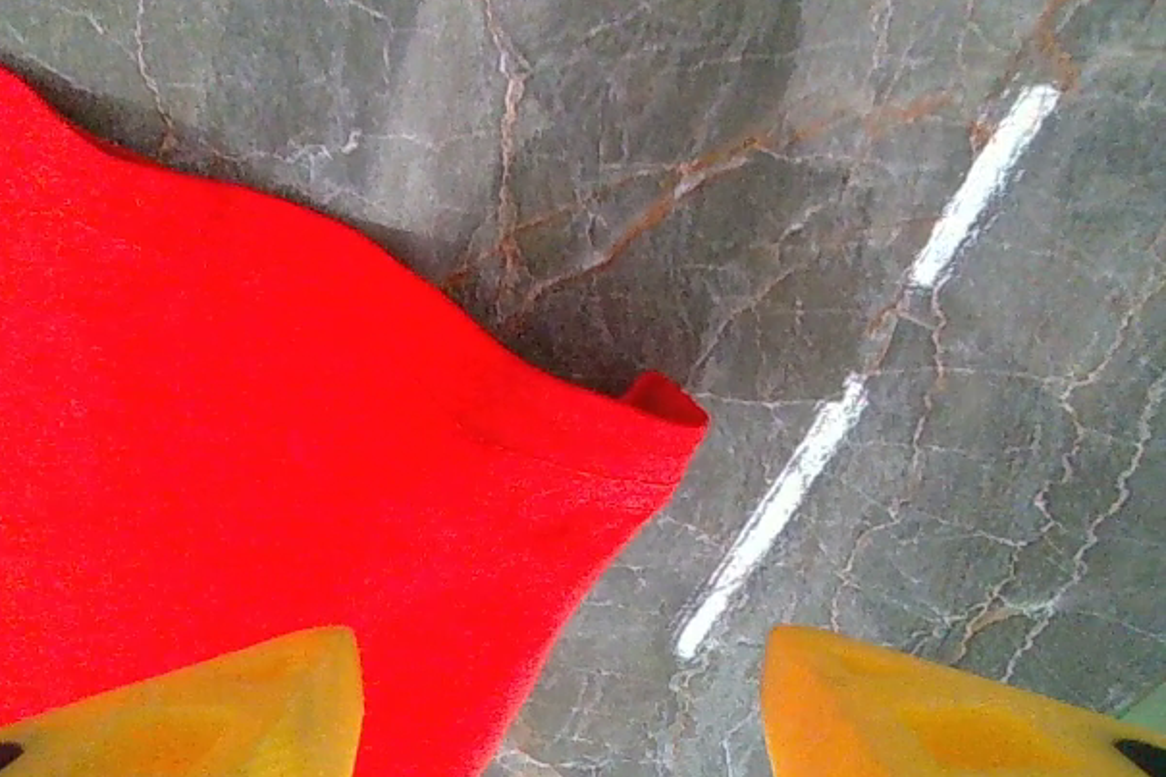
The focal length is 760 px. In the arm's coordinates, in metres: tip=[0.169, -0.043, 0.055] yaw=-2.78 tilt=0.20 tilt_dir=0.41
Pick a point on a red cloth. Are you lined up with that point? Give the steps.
Red cloth: at (222, 432)
Going straight down, the gripper lands at: (602, 495)
Error right in the picture ≈ -0.070 m
Error up in the picture ≈ 0.003 m
Picture right, in the arm's axes = (cos(yaw), sin(yaw)) = (cos(-2.78), sin(-2.78)) = (-0.935, -0.354)
Picture up, in the arm's axes = (-sin(yaw), cos(yaw)) = (0.354, -0.935)
Move = error right · picture right + error up · picture up = -0.070 · (-0.935, -0.354) + 0.003 · (0.354, -0.935) = (0.067, 0.022) m
New position = tip + move = (0.169, -0.043) + (0.067, 0.022) = (0.236, -0.021) m
Distance to move = √(0.067² + 0.022²) = 0.071 m
Lined up (within 0.02 m)? 0.071 ≥ 0.02, so no
